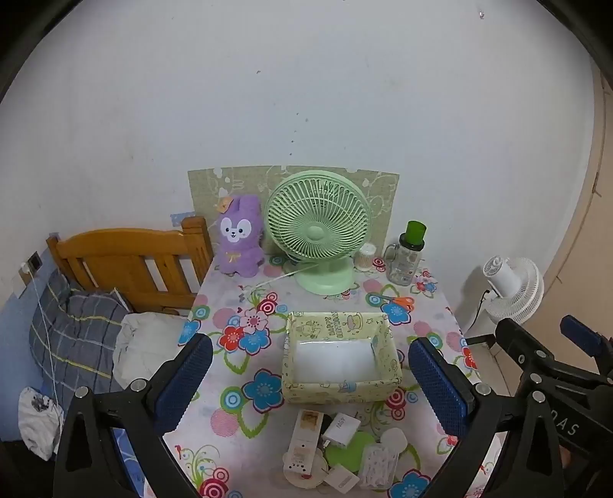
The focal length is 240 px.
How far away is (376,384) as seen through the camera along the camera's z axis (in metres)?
0.331

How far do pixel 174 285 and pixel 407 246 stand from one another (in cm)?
80.4

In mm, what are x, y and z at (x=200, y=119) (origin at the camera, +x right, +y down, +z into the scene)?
(-280, -384, 471)

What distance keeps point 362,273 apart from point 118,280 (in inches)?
38.06

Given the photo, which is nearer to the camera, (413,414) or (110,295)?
(413,414)

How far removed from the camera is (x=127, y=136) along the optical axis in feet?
1.496

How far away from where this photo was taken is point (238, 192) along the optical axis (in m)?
0.616

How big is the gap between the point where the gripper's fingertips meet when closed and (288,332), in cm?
28.9

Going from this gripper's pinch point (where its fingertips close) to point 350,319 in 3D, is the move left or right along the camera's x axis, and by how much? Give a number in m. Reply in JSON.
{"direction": "right", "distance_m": 0.081}

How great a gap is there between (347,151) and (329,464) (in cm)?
68.7

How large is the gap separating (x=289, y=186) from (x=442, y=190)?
49.5 cm

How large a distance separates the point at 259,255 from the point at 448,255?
2.193 feet

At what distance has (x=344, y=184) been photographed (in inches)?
15.78

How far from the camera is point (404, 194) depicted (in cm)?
62.7

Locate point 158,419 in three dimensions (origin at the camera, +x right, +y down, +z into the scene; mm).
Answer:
(-50, 50, 54)

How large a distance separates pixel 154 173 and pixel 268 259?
1.499 ft

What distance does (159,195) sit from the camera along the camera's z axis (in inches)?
23.42

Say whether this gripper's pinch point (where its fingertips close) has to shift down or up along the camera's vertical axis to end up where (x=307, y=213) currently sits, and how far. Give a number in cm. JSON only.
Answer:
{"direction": "up", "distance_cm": 13.6}

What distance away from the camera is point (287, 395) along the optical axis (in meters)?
0.350

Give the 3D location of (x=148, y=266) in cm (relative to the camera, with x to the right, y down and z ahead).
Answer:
(-61.9, -0.8, 75.2)

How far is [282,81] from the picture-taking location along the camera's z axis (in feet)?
1.406

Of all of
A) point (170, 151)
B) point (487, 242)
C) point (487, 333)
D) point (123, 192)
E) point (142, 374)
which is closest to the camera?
point (142, 374)

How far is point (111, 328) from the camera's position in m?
0.640

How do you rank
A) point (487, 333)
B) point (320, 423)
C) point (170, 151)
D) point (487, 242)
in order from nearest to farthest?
point (320, 423), point (170, 151), point (487, 242), point (487, 333)

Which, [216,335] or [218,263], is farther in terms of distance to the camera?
[218,263]

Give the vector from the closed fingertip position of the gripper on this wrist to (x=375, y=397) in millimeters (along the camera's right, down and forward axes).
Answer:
(119, 196, 234)

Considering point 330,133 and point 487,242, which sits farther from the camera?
point 487,242
